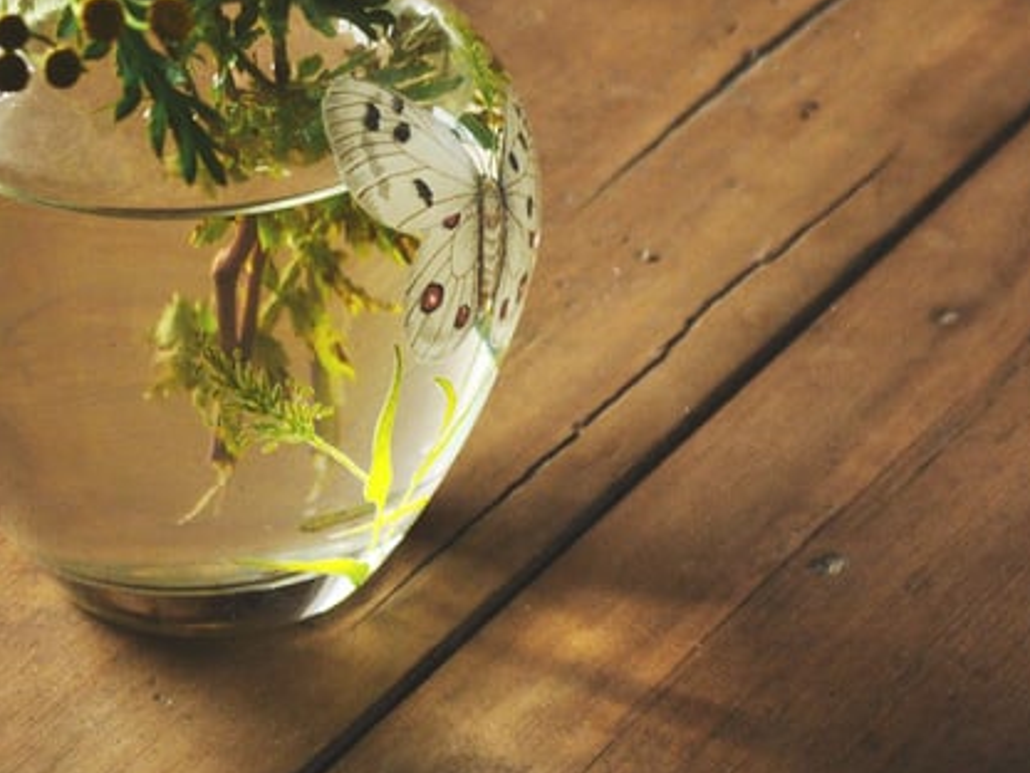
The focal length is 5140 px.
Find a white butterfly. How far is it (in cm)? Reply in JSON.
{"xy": [441, 209], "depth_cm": 94.0}
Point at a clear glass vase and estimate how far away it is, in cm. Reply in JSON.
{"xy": [209, 298], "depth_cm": 92.4}
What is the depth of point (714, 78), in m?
1.18
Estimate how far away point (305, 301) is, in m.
0.93
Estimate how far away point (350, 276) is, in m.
0.93
